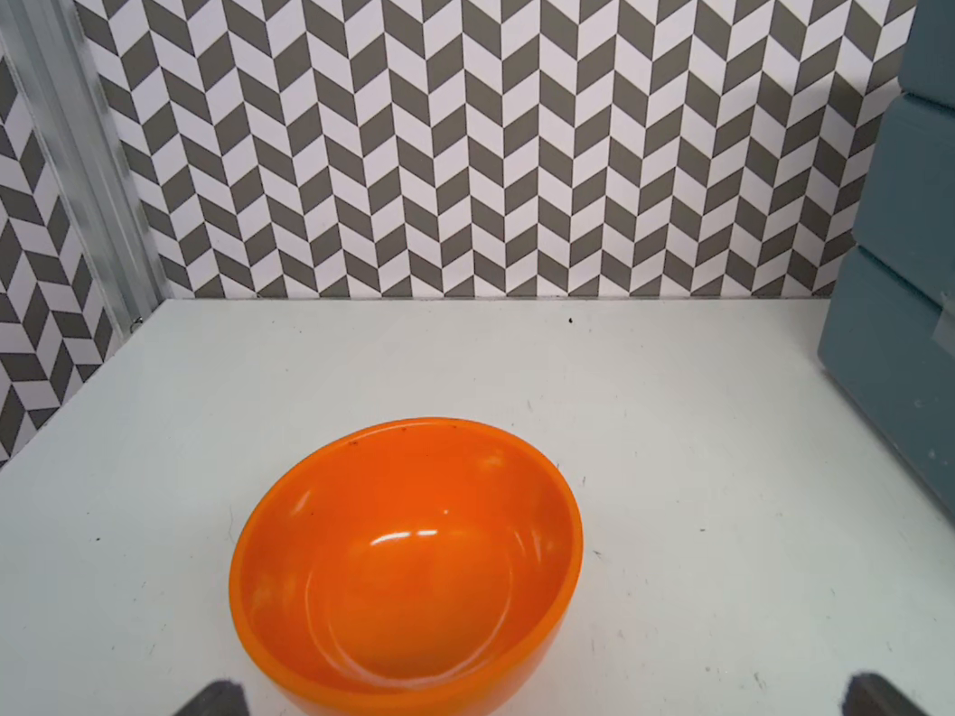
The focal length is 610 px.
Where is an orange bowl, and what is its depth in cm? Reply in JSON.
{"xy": [411, 545], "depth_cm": 26.5}
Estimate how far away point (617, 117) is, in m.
0.430
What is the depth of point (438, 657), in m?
0.226
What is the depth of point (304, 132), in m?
0.437
